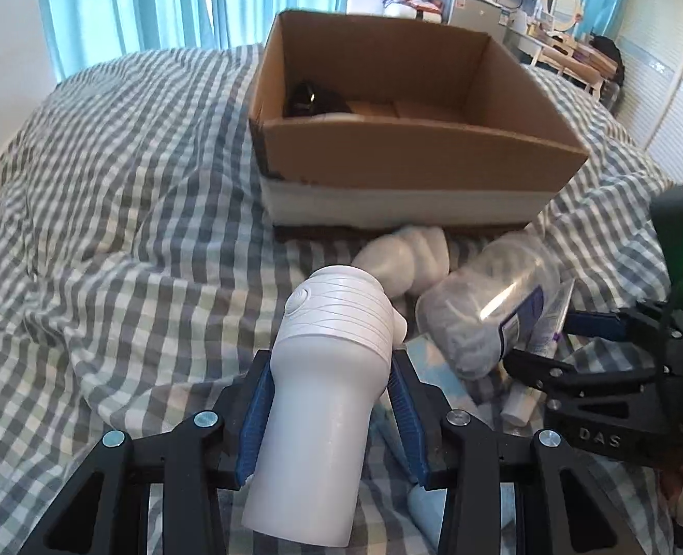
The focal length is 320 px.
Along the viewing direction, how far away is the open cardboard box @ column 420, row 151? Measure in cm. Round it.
It's 15 cm away.
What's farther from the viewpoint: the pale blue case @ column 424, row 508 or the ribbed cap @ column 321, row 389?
The pale blue case, by depth.
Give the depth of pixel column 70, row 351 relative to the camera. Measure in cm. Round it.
Somewhere near 13 cm.
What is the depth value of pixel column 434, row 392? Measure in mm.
Roughly 89 mm.
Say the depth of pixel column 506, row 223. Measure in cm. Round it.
It's about 22 cm away.
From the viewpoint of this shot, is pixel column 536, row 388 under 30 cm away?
Yes
